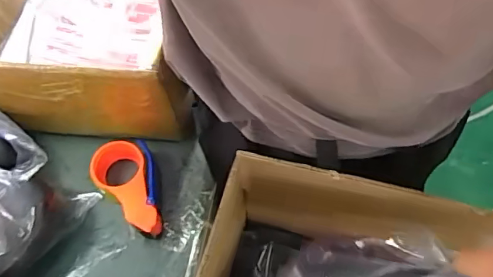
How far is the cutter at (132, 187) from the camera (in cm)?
73.1
